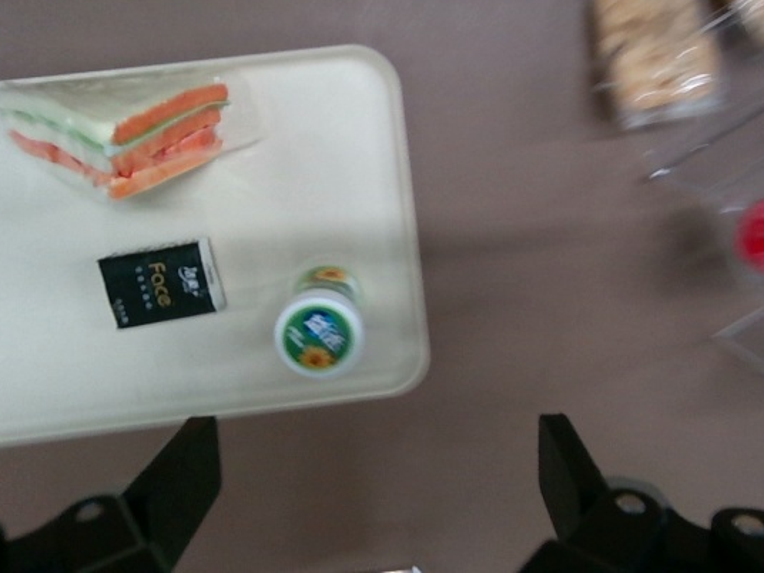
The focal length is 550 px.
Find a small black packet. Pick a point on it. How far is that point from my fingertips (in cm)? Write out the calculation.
Where the fingertips would meet: at (383, 420), depth ≈ 15.5 cm
Small black packet: at (170, 281), depth ≈ 38.2 cm
Ahead = object depth - fingertip depth = 38.2 - 15.5 = 22.7 cm
Right of the fingertips ≈ -16.3 cm
Down from the fingertips ≈ -1.9 cm
Total distance = √(ahead² + right² + down²) = √(22.7² + (-16.3)² + (-1.9)²) = 28.0 cm
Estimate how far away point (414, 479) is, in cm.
46.5
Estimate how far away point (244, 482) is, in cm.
45.4
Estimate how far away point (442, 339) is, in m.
0.44
